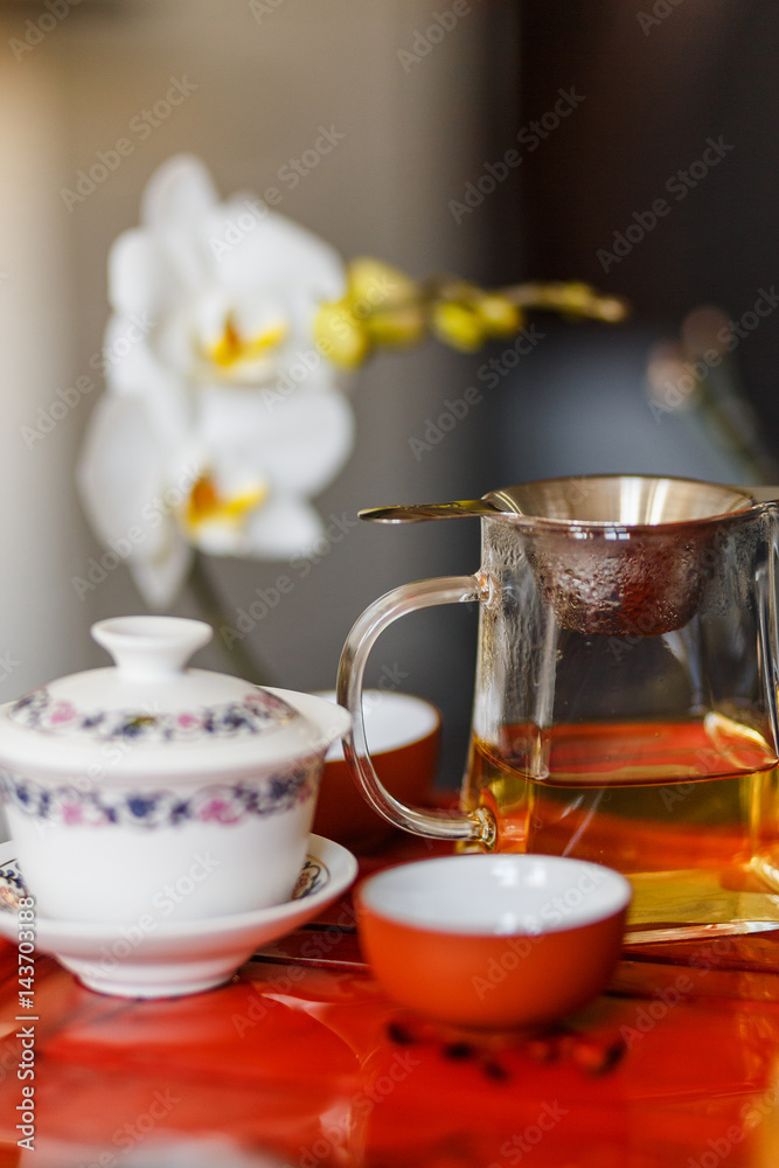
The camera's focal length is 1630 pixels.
<question>Estimate the actual length of the terracotta tea cup near <494, 936>. Give it in centimeters. No need to be exact.</question>
<answer>about 6 centimeters</answer>
<question>The glass pitcher rim near <638, 528> — how long is it? Give it in centimeters. No need to be exact.</question>
<answer>about 8 centimeters</answer>
<question>I need to know which is nearer the camera, the glass pitcher rim near <638, 528> or the terracotta tea cup near <494, 936>.</question>
<answer>the terracotta tea cup</answer>
